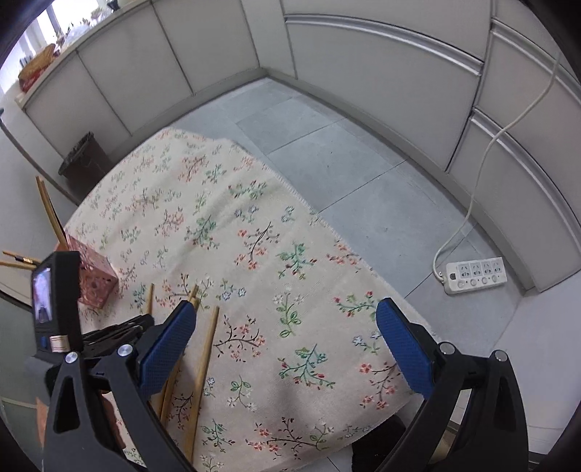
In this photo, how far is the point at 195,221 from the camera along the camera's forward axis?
28.1 centimetres

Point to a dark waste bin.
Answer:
(85,167)

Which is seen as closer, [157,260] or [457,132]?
[157,260]

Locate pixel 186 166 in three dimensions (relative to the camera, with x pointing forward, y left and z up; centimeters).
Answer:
(34.2, 17.1, 12.7)

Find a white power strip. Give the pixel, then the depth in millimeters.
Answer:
(476,273), 388 millimeters

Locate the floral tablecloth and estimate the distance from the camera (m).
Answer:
[203,225], 0.275 m

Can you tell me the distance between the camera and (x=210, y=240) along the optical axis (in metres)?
0.269

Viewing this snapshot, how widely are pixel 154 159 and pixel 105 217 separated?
0.518 ft

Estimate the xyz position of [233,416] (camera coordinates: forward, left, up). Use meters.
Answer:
(0.170, 0.054, -0.178)

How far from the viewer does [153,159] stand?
0.382m

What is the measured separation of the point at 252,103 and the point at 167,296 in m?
0.984

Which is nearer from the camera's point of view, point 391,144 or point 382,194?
point 382,194

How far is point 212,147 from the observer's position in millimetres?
359

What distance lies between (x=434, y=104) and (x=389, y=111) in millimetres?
170

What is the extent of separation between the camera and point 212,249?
0.864 feet

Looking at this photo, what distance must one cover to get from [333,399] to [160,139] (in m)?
0.560

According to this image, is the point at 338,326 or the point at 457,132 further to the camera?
the point at 457,132

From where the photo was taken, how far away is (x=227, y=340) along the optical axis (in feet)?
0.694

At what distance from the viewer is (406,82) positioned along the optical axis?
388 millimetres

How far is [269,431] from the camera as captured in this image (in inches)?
6.24
